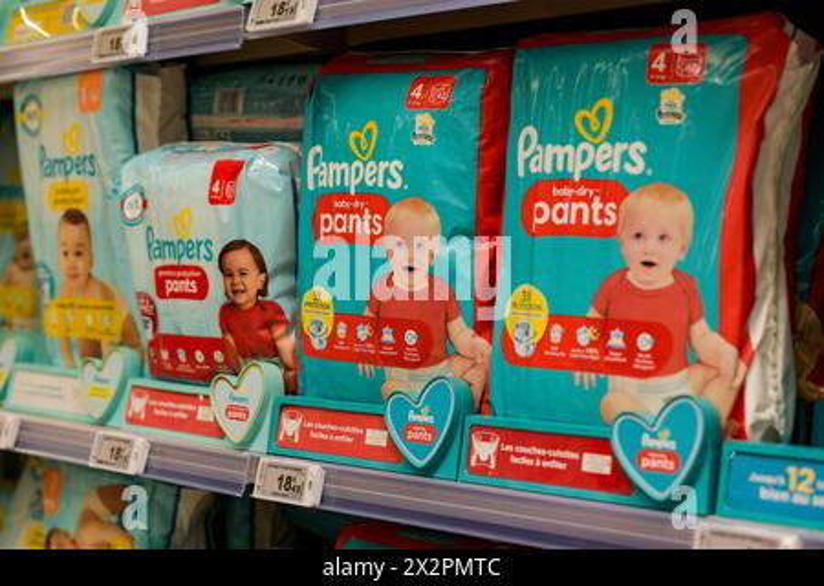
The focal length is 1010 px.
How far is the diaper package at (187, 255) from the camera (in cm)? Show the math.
Edge pixels: (207, 142), (207, 384)
Actual size ≈ 34.5 cm
Apparent size = 384 − 142 = 242 px
Distance = focal length × actual size / apparent size = 1010 × 34.5 / 242 = 144.0 cm
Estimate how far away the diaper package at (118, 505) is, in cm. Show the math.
Edge pixels: (41, 505), (176, 505)
Actual size ≈ 22.6 cm
Apparent size = 176 − 41 = 135 px
Distance = focal length × actual size / apparent size = 1010 × 22.6 / 135 = 169.1 cm
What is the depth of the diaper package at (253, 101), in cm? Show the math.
Edge pixels: (188, 101), (305, 101)
Actual size ≈ 18.6 cm
Apparent size = 305 − 188 = 117 px
Distance = focal length × actual size / apparent size = 1010 × 18.6 / 117 = 160.6 cm
